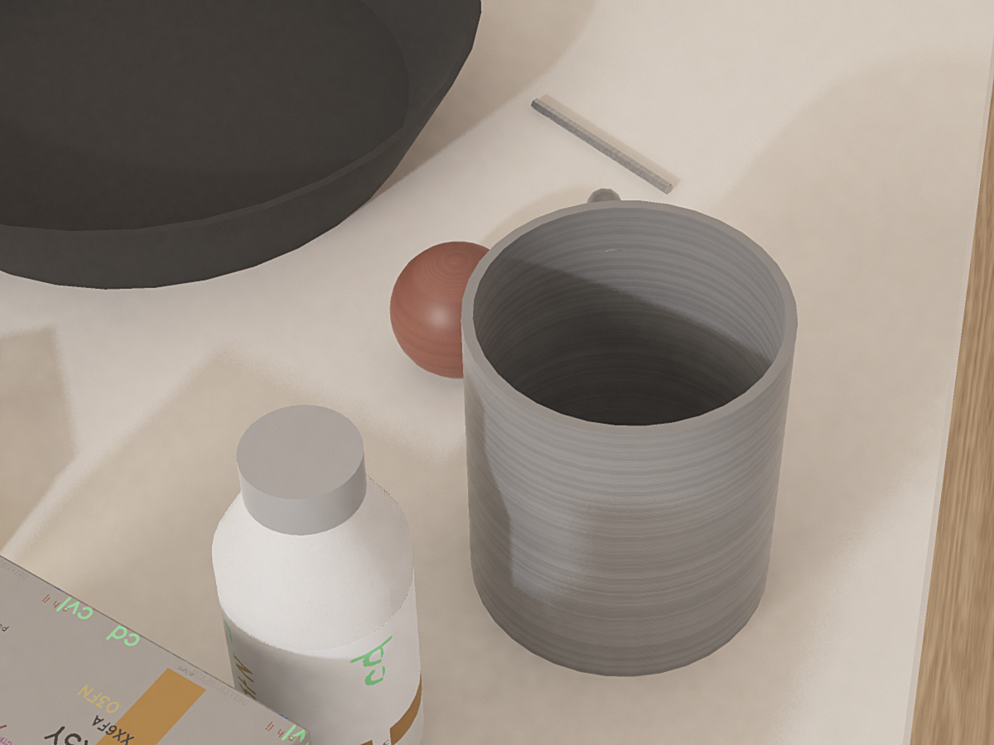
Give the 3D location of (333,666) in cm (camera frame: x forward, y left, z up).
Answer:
(51.9, 4.0, -7.2)

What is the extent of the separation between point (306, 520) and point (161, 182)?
26.8 cm

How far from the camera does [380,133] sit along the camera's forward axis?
29.46 inches

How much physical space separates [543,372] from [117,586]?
0.14m

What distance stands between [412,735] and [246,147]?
0.26 meters

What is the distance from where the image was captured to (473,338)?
21.29 inches

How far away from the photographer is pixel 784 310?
54.7 cm

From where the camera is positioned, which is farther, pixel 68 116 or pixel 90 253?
pixel 68 116

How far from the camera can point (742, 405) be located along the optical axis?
523 millimetres

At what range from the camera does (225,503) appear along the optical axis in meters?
0.64

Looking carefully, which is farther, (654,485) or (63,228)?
(63,228)

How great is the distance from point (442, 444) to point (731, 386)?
9.8 centimetres

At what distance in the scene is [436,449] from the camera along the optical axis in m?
0.65

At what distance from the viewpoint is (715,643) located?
0.59 metres

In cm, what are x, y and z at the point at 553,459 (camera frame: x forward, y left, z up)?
(53.0, -1.4, -2.2)

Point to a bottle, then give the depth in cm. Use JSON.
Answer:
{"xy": [320, 583], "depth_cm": 50.3}

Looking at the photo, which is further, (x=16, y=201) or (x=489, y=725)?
(x=16, y=201)

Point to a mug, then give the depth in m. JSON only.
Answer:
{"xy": [624, 502], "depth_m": 0.535}

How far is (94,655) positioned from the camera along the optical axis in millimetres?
499
